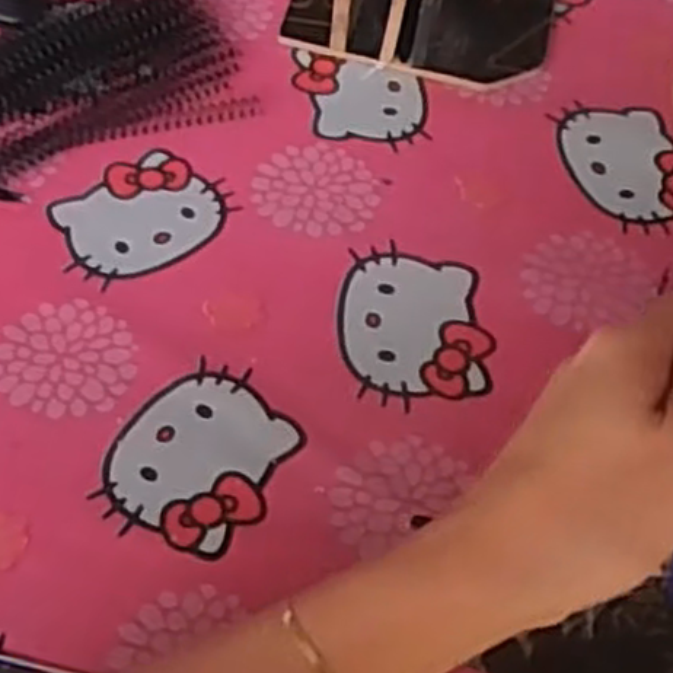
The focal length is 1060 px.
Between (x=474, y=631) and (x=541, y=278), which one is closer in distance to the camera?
(x=474, y=631)

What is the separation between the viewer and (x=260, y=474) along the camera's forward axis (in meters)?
0.484

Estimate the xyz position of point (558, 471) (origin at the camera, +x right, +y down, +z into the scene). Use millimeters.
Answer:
(66, 39, 329)

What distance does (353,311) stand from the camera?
1.747ft

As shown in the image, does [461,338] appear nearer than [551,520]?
No

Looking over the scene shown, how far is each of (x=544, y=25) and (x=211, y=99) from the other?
0.688ft

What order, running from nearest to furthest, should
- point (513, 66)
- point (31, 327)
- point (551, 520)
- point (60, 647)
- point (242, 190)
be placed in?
point (551, 520) < point (60, 647) < point (31, 327) < point (242, 190) < point (513, 66)

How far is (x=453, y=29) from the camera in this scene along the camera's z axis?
2.066ft

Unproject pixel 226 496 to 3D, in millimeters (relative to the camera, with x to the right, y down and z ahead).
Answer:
(-49, 70, 476)

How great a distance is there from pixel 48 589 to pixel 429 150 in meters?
0.307

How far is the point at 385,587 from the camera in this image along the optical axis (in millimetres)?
329

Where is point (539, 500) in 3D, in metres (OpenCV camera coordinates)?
(0.060, 0.048, 0.329)

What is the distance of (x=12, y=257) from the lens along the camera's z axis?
0.530 meters

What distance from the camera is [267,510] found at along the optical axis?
47.6 cm

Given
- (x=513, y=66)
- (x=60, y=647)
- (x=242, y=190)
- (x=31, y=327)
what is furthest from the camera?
(x=513, y=66)

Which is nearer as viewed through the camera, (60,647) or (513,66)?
(60,647)

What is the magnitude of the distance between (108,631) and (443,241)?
25.5 cm

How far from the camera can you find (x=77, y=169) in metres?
0.561

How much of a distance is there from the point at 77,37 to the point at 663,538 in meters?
0.430

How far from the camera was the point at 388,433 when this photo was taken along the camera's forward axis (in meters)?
0.500

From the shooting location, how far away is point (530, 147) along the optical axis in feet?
1.973

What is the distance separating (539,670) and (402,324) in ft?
0.548

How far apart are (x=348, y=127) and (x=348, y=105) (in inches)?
0.69
